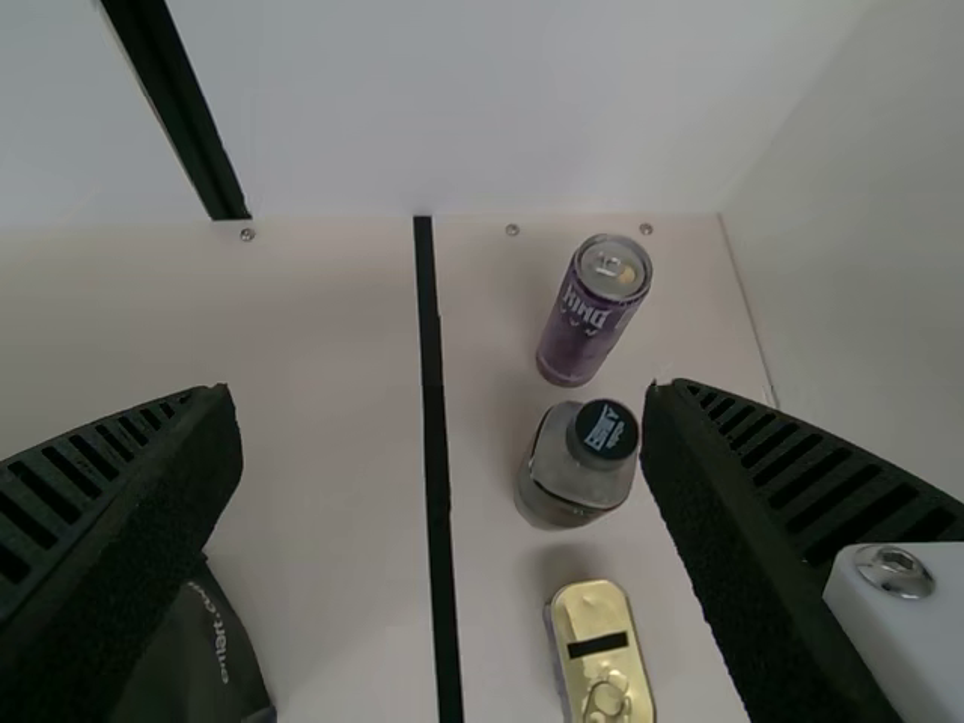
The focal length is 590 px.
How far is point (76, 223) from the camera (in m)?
0.55
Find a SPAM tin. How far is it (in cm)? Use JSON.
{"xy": [598, 615], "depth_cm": 40.4}
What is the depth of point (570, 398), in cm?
52.0
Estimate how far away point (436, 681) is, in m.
0.42
